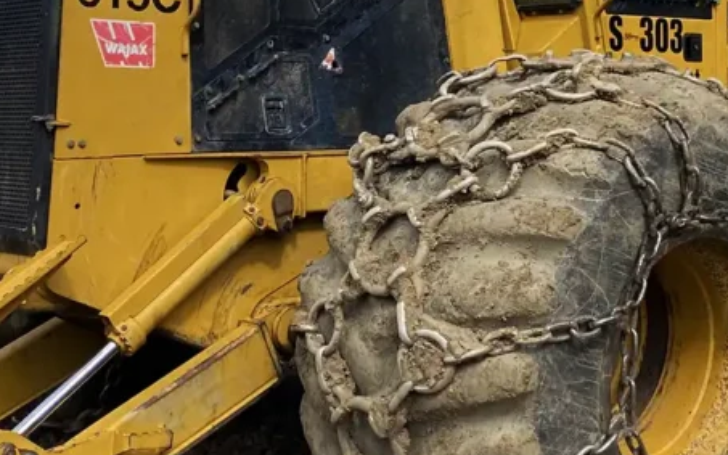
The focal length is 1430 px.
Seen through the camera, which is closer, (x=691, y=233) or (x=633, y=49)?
(x=691, y=233)

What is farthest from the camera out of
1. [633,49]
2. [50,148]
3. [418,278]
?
[633,49]

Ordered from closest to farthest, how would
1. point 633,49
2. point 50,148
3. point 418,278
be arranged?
point 418,278, point 50,148, point 633,49

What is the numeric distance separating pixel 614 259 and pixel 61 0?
5.50ft

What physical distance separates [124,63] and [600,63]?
1.33 metres

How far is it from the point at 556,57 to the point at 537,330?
3.90 ft

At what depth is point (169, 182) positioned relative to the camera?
4110 mm

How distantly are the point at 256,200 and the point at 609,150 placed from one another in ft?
3.62

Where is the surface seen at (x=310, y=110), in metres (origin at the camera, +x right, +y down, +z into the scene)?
(-0.16, -0.35, 4.30)

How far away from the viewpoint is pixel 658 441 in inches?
163

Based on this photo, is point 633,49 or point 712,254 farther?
point 633,49

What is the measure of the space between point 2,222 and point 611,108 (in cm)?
177

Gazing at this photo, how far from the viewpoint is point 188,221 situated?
4144mm

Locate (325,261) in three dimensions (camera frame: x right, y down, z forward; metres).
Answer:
(-0.10, 0.08, 3.67)

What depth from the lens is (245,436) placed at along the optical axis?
5.30m

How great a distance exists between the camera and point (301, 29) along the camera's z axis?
14.1ft

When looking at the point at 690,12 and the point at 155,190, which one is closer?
the point at 155,190

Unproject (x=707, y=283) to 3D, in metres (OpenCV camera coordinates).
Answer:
(1.00, 0.16, 4.11)

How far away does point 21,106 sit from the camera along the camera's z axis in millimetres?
4126

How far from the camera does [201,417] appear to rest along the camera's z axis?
3.81 m

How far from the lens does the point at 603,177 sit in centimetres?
347

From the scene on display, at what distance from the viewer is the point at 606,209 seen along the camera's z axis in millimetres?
3469

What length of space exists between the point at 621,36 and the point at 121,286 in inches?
74.3
